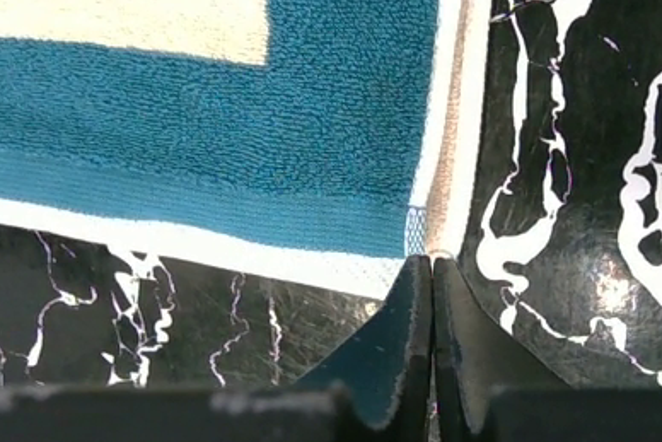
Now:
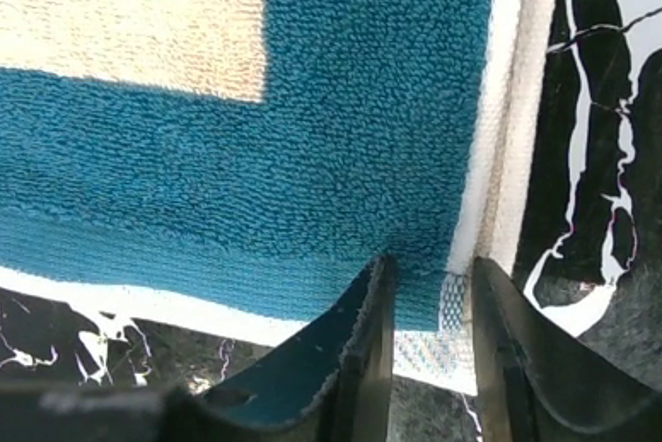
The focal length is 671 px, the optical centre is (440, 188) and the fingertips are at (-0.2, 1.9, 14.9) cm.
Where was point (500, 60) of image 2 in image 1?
[450, 26]
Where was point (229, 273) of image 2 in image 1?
[237, 208]
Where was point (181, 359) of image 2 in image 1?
[199, 294]
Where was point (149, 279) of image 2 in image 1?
[173, 214]
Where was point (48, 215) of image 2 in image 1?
[92, 164]
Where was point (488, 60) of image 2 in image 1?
[439, 26]
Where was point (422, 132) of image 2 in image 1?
[388, 84]
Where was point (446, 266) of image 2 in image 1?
[409, 200]
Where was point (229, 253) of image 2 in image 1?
[237, 190]
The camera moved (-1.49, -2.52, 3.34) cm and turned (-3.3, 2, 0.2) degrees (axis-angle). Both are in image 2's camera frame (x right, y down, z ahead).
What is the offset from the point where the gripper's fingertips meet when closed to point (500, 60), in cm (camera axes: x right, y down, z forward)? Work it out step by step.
Same point in image 1: (450, 26)
Lens distortion: small
Corrected for the turn = (450, 26) rotated by (3.3, -2, -0.2) degrees = (426, -16)
Shift in y = -16 - 60 = -76 px
Pixels from centre = -16 - 188 = -204 px
Depth = (focal length * move down - pixels from centre * move ahead) / shift = (671 * (-2.52) - (-204) * 3.34) / (-76) = (-1690.92 - (-681.36)) / (-76) = -1009.56 / (-76) = 13.3 cm
Right of the camera = (x - centre x) * depth / focal length = (500 - 440) * 13.3 / 671 = 1.2 cm
Down from the camera = (y - centre y) * depth / focal length = (60 - 188) * 13.3 / 671 = -2.5 cm
Offset = (right, down, depth) - fingertips = (1.2, -2.5, 13.3) - (-0.2, 1.9, 14.9) = (1.4, -4.4, -1.6) cm
If I closed now, would that point be between the fingertips? no
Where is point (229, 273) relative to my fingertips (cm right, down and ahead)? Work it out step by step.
Same point in image 1: (237, 208)
Lens distortion: small
Corrected for the turn = (237, 208) rotated by (3.3, -2, -0.2) degrees = (211, 170)
Shift in y = 170 - 273 = -103 px
Pixels from centre = 170 - 188 = -18 px
Depth = (focal length * move down - pixels from centre * move ahead) / shift = (671 * (-2.52) - (-18) * 3.34) / (-103) = (-1690.92 - (-60.12)) / (-103) = -1630.8 / (-103) = 15.8 cm
Right of the camera = (x - centre x) * depth / focal length = (229 - 440) * 15.8 / 671 = -5.0 cm
Down from the camera = (y - centre y) * depth / focal length = (273 - 188) * 15.8 / 671 = 2.0 cm
Offset = (right, down, depth) - fingertips = (-5.0, 2.0, 15.8) - (-0.2, 1.9, 14.9) = (-4.8, 0.1, 0.9) cm
If I closed now, would that point be between the fingertips? maybe
